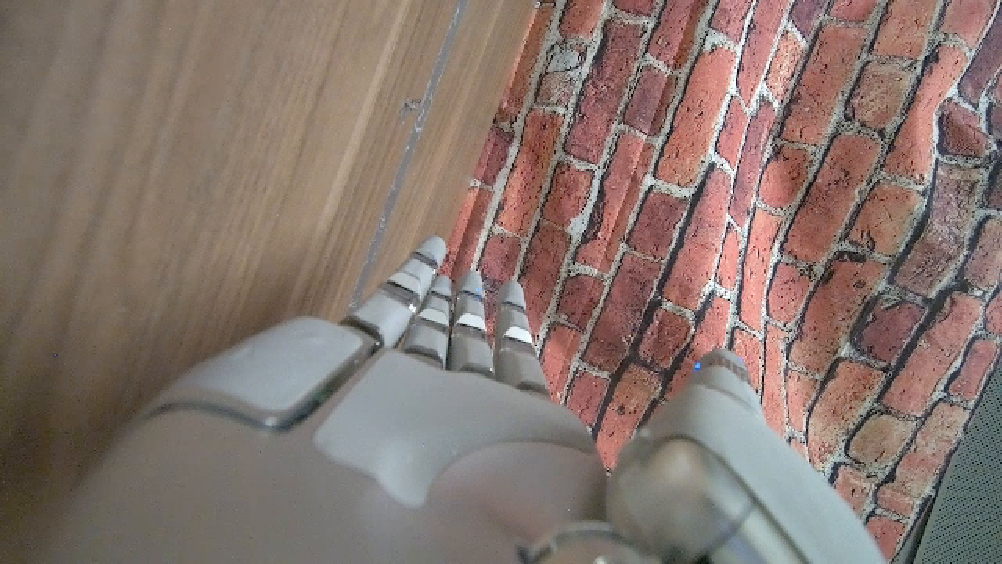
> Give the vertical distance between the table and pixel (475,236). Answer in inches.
1.4 in.
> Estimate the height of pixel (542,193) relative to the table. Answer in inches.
4.4 in.
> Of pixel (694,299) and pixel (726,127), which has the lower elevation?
Pixel (726,127).
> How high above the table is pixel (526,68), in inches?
0.9 in.
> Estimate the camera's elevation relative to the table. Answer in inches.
4.5 in.
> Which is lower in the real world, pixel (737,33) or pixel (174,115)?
Pixel (174,115).
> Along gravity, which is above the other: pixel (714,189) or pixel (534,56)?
Pixel (714,189).
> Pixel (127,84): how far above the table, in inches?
0.0 in.
